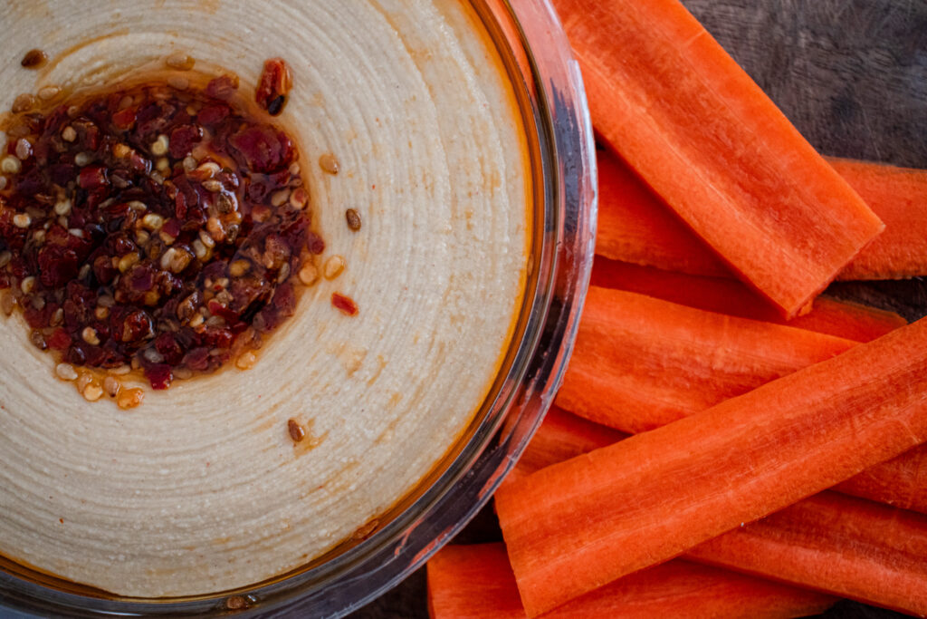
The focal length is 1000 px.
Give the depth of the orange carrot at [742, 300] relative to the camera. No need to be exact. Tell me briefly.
About 208 mm from the camera.
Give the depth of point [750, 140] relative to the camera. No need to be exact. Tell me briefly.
About 194 mm from the camera.
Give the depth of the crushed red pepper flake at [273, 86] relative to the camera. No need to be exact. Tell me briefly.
About 175 mm from the camera.
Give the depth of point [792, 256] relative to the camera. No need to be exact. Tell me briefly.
About 195 mm from the camera.
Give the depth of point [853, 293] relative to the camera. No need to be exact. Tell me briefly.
About 211 mm from the camera.
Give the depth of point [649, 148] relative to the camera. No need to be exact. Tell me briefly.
About 193 mm from the camera.
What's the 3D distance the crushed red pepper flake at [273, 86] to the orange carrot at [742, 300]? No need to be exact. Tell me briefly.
104 mm or so.
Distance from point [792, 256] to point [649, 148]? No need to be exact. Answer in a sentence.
That's roughly 35 mm.
